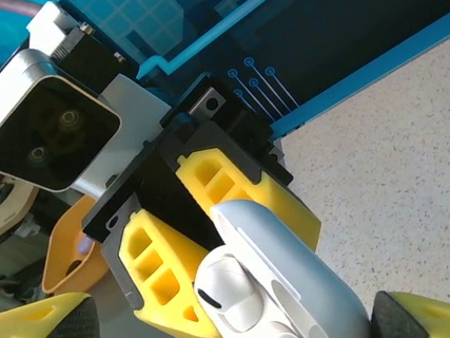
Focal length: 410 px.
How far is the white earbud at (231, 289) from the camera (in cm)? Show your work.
True size ≈ 1.4 cm
Opposite edges: (215, 308), (245, 274)
Size in the image = √((245 − 215)² + (308 − 274)²) = 45 px
Depth = focal length × true size / size in the image = 410 × 1.4 / 45 = 12.8 cm
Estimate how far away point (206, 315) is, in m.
0.14
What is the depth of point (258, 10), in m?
0.68
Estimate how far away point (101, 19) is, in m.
0.68
